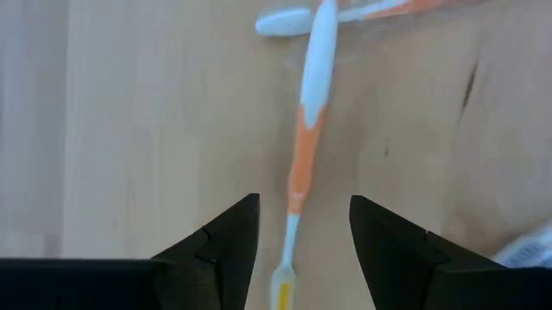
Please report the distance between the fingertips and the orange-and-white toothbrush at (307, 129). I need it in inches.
2.3
